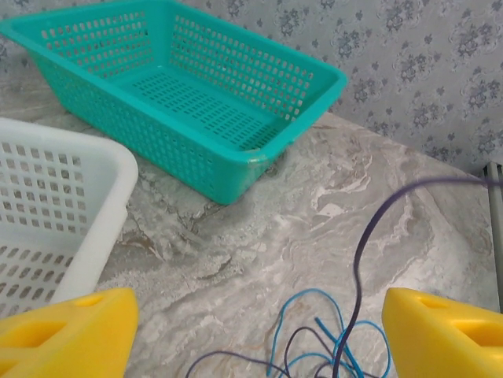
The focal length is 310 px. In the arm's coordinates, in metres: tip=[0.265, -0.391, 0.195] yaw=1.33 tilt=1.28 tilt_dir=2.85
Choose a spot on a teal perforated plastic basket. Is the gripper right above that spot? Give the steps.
Teal perforated plastic basket: pixel (196, 102)
Going straight down, the gripper lands: below the picture
Error right in the picture ~ -0.073 m
Error up in the picture ~ 0.400 m
Picture right, in the arm's axes = (cos(yaw), sin(yaw)) = (cos(1.33), sin(1.33)) = (0.238, 0.971)
Picture up, in the arm's axes = (-sin(yaw), cos(yaw)) = (-0.971, 0.238)
Move = error right * picture right + error up * picture up = -0.073 * (0.238, 0.971) + 0.400 * (-0.971, 0.238) = (-0.406, 0.024) m
Goal = tip + move = (0.265, -0.391) + (-0.406, 0.024) = (-0.141, -0.367) m
Distance to move = sqrt((-0.406)**2 + 0.024**2) = 0.407 m
Lined up (within 0.02 m)? 0.407 >= 0.02, so no
